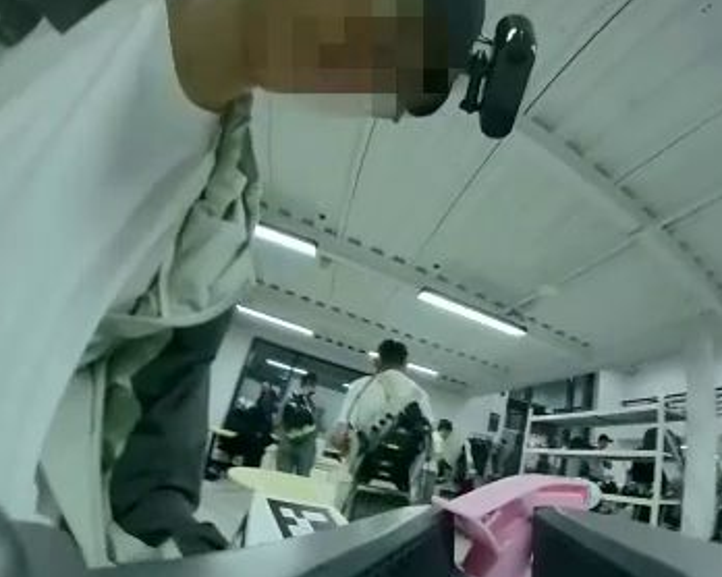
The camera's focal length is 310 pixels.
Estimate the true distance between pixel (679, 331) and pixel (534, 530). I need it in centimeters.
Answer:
Between pixel (679, 331) and pixel (534, 530), the distance is 384 cm.
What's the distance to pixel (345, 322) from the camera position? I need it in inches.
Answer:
Pixel (345, 322) lies at roughly 203 in from the camera.
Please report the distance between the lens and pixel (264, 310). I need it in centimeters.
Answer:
The z-distance from the camera to pixel (264, 310) is 524 cm.
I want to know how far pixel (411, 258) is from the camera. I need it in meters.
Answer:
The depth of pixel (411, 258) is 3.26 m.
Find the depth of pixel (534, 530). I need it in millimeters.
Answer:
The distance between the lens and pixel (534, 530) is 70 mm.
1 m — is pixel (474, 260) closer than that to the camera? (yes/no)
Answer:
no
